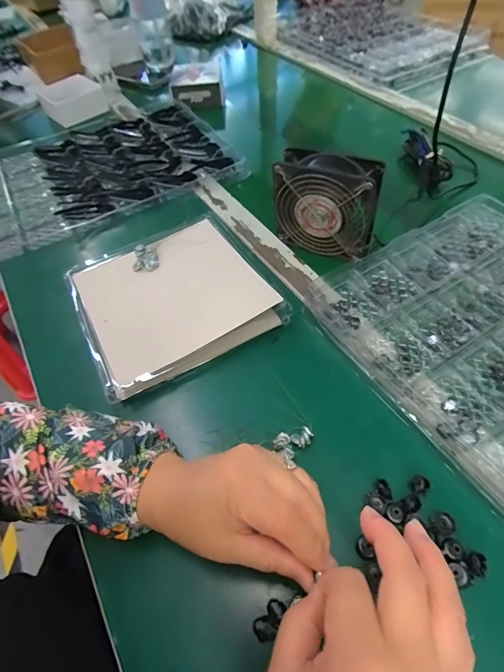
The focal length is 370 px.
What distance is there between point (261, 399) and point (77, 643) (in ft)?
1.182

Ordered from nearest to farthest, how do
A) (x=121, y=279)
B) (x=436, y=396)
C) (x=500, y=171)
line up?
(x=436, y=396) < (x=121, y=279) < (x=500, y=171)

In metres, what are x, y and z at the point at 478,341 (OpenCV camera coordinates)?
(0.228, 0.006, 0.377)

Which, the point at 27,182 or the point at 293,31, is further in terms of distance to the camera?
the point at 293,31

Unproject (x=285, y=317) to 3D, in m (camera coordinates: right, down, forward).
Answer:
(0.037, -0.020, 0.405)

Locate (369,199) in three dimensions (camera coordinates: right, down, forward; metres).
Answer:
(0.129, -0.150, 0.413)

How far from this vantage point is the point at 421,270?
17.57 inches

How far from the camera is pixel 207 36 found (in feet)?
3.598

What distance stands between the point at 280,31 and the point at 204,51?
0.249 metres

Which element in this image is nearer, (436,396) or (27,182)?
(436,396)

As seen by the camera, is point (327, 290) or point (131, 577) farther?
point (327, 290)

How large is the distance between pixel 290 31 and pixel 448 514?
1.234 meters

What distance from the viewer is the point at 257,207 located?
71.1cm

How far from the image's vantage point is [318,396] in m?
0.370

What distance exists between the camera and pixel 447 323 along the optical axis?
39.6cm

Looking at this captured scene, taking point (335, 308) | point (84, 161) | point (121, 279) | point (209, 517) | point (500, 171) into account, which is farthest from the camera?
point (84, 161)

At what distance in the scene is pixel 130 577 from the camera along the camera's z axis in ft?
0.982

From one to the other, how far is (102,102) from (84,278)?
1.869ft

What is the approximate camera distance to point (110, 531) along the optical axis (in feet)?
0.867

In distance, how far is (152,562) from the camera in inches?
12.09

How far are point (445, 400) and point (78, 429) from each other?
319 millimetres

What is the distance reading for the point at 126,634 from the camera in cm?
28.4

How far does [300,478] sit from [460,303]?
0.973 feet
